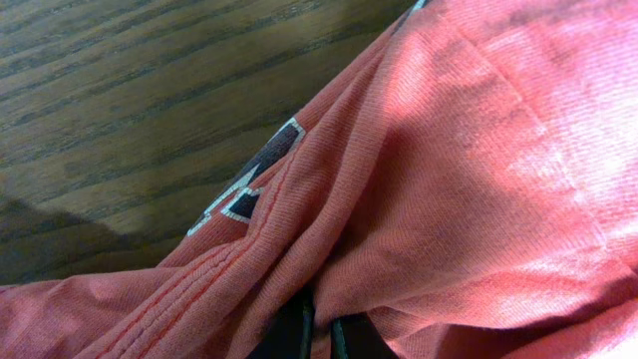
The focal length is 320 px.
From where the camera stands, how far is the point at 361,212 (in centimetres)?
7.9

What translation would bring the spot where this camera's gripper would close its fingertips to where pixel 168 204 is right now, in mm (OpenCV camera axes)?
(-46, -26, 4)

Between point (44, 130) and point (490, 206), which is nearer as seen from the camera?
point (490, 206)

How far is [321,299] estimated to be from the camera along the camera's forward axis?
2.85 inches

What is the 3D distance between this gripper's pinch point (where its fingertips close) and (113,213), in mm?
67

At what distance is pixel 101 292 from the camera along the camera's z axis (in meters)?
0.089

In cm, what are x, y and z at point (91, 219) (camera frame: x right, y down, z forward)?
(-7.1, 1.2, 9.9)

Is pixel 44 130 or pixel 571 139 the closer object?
pixel 571 139

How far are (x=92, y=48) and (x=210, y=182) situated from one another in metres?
0.054

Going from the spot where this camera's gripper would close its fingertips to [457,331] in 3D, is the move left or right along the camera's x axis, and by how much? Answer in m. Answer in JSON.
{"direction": "right", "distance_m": 0.036}

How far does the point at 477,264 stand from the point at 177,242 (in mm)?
83

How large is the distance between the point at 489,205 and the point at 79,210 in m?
0.114

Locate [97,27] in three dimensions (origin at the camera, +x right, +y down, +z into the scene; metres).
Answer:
(-0.068, -0.046, 0.097)

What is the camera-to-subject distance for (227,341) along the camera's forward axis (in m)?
0.082

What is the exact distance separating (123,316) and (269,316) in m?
0.046

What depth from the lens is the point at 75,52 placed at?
9.7 centimetres

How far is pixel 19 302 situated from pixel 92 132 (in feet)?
0.175

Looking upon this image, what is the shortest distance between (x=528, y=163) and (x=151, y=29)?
0.108m

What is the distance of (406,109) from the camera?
7.8cm

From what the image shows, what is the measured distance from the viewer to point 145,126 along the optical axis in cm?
9.8

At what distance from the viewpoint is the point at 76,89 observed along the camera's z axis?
0.319 feet

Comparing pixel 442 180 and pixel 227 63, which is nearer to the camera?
pixel 442 180

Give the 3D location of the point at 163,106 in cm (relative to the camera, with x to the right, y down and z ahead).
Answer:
(-4.8, -2.2, 9.8)

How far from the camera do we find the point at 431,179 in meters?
0.073
